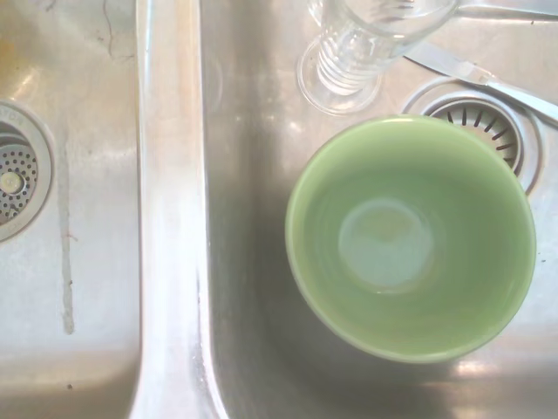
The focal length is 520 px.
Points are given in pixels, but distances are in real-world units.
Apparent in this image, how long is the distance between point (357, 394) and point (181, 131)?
0.248 meters

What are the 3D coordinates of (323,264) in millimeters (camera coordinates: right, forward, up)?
(25, 352, -35)

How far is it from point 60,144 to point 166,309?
0.814 feet

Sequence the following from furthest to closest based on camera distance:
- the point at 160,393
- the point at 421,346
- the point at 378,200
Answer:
1. the point at 378,200
2. the point at 421,346
3. the point at 160,393

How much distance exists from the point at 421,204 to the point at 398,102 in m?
0.083

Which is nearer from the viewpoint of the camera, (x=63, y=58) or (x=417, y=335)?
(x=417, y=335)

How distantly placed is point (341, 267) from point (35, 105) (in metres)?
0.264

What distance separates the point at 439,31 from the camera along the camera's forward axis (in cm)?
40.4

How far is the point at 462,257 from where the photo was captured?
36.1cm

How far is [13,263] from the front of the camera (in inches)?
15.60

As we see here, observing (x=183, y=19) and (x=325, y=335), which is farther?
(x=325, y=335)

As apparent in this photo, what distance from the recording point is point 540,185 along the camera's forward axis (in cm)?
39.7

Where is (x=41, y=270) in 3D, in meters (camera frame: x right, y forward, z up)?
(-0.184, 0.396, -0.043)

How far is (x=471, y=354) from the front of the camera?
15.19 inches

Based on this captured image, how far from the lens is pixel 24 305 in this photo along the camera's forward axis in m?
0.393

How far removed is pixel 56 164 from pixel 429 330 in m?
0.296

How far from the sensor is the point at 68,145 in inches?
15.83

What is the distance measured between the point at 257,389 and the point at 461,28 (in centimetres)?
31.0

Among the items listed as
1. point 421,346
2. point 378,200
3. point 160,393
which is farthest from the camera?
point 378,200

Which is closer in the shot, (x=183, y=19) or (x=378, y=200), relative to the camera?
(x=183, y=19)

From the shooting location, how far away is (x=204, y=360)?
207 millimetres

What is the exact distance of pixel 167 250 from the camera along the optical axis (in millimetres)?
210

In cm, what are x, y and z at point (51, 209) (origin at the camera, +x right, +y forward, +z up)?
(-17.8, 39.9, 0.2)
